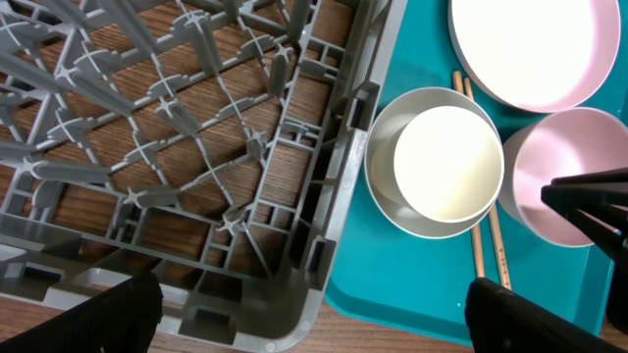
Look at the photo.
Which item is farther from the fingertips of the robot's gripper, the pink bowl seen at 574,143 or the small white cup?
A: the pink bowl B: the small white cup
A
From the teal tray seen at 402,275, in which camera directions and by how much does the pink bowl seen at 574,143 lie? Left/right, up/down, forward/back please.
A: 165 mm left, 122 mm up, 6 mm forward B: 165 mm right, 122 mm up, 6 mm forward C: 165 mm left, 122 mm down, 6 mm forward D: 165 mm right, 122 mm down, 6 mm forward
B
